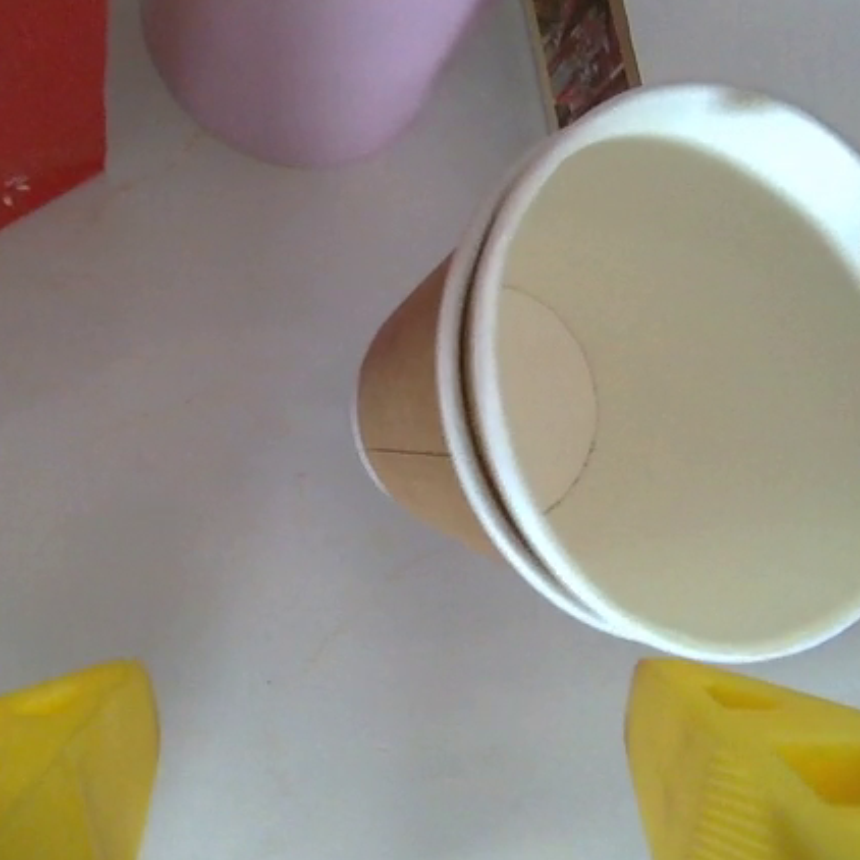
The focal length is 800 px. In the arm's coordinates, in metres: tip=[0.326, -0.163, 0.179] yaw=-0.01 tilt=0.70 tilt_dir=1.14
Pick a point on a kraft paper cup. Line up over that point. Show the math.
Kraft paper cup: pixel (724, 459)
Where the gripper would land: (218, 611)
Error right in the picture ≈ 0.085 m
Error up in the picture ≈ 0.035 m
Picture right, in the arm's axes = (cos(yaw), sin(yaw)) = (cos(-0.01), sin(-0.01)) = (1.000, -0.010)
Picture up, in the arm's axes = (-sin(yaw), cos(yaw)) = (0.010, 1.000)
Move = error right * picture right + error up * picture up = 0.085 * (1.000, -0.010) + 0.035 * (0.010, 1.000) = (0.085, 0.034) m
Goal = tip + move = (0.326, -0.163) + (0.085, 0.034) = (0.411, -0.129) m
Length of the move = sqrt(0.085^2 + 0.034^2) = 0.092 m
Lined up before moving (within 0.02 m)? 0.092 >= 0.02, so no
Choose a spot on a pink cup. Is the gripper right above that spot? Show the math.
Pink cup: pixel (302, 31)
Where the gripper would land: (218, 611)
Error right in the picture ≈ 0.009 m
Error up in the picture ≈ 0.148 m
Picture right, in the arm's axes = (cos(yaw), sin(yaw)) = (cos(-0.01), sin(-0.01)) = (1.000, -0.010)
Picture up, in the arm's axes = (-sin(yaw), cos(yaw)) = (0.010, 1.000)
Move = error right * picture right + error up * picture up = 0.009 * (1.000, -0.010) + 0.148 * (0.010, 1.000) = (0.010, 0.148) m
Goal = tip + move = (0.326, -0.163) + (0.010, 0.148) = (0.336, -0.015) m
Length of the move = sqrt(0.010^2 + 0.148^2) = 0.148 m
Lined up (within 0.02 m)? 0.148 >= 0.02, so no
